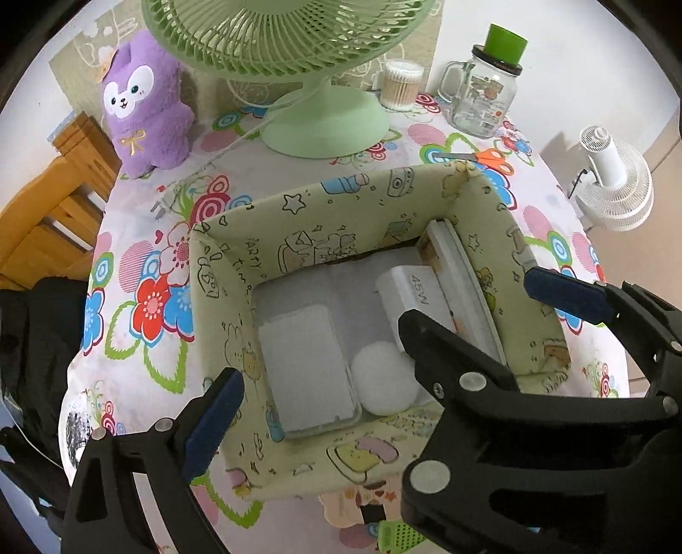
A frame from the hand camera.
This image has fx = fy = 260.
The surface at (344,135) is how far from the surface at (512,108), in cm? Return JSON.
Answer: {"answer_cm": 44.8}
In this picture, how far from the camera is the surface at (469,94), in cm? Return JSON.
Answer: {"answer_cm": 24.2}
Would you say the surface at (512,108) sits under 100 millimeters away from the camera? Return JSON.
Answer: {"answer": false}
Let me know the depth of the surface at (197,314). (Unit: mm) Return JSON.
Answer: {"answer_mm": 116}
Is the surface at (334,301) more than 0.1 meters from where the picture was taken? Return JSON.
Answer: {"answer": true}
